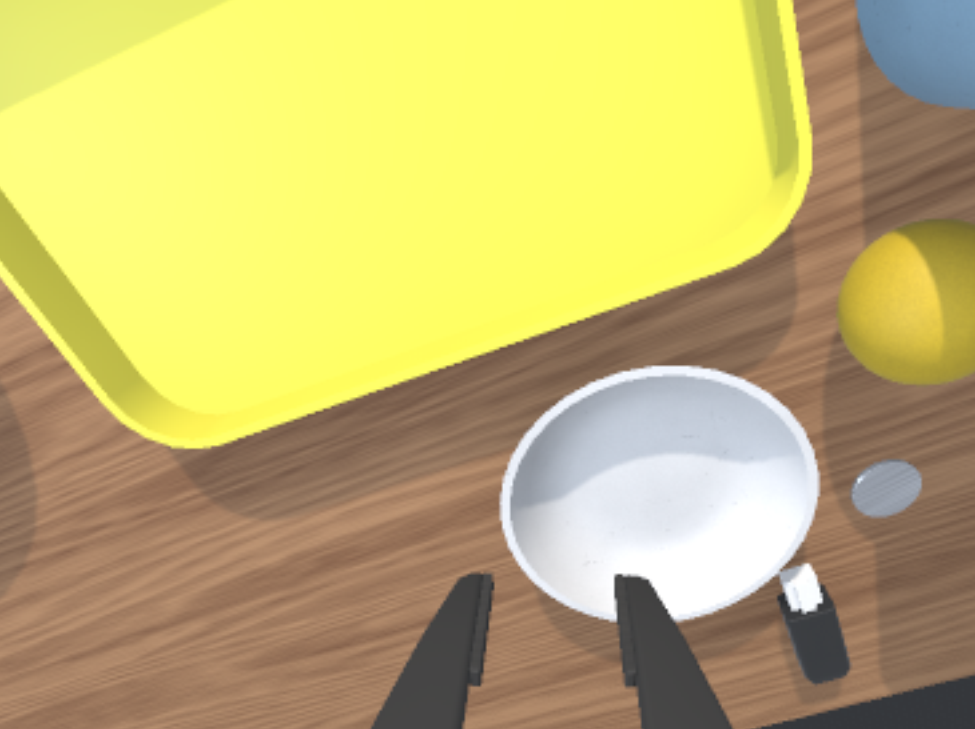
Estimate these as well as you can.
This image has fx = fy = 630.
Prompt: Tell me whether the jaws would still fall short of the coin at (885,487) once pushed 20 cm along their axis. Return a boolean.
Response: false

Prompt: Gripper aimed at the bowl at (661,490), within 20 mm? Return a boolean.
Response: false

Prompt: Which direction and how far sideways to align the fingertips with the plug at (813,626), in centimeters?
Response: right by 9.6 cm

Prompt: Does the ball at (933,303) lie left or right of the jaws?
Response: right

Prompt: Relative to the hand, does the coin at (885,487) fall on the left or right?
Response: right

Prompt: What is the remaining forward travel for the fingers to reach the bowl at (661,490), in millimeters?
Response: 67 mm

